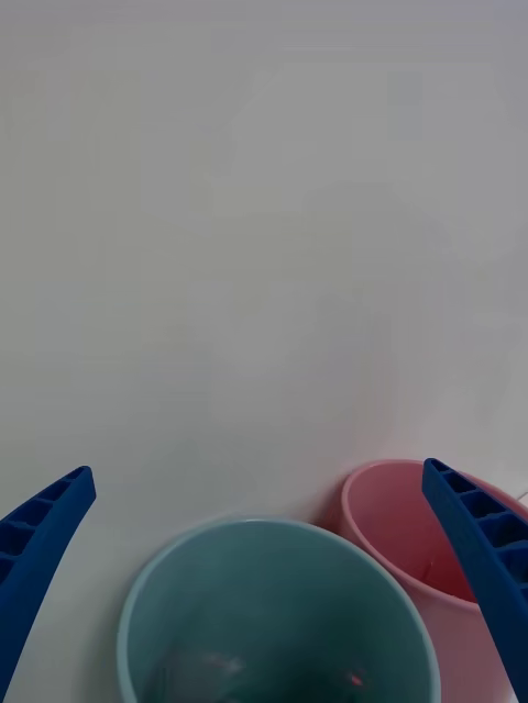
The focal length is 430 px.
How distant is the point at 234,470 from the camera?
0.288 metres

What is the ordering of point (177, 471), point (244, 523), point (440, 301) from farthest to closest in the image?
point (440, 301), point (244, 523), point (177, 471)

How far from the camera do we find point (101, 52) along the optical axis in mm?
169

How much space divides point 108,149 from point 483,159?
0.995 ft

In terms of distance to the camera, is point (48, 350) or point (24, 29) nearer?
point (24, 29)

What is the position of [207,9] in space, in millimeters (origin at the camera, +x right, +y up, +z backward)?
(-24, 151, -187)

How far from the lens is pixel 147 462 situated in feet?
0.801

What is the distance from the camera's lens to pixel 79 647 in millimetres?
257

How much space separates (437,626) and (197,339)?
23.3cm

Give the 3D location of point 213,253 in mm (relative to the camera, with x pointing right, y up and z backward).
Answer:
(-25, 53, -227)

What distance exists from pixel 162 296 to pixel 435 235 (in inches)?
9.16

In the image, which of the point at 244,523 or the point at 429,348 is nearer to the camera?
the point at 244,523

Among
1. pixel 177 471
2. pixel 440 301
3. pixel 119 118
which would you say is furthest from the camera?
pixel 440 301

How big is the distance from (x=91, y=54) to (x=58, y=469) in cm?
18.4

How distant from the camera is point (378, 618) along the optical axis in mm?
263

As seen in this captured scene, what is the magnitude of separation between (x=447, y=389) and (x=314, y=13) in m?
0.344

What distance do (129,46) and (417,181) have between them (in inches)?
8.36

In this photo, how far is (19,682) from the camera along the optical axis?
239 mm

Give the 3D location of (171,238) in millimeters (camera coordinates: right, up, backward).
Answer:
(-44, 56, -210)

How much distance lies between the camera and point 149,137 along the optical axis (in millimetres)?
189

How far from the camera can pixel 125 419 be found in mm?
227

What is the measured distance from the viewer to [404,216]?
1.019 ft

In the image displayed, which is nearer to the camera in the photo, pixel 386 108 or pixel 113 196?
pixel 113 196
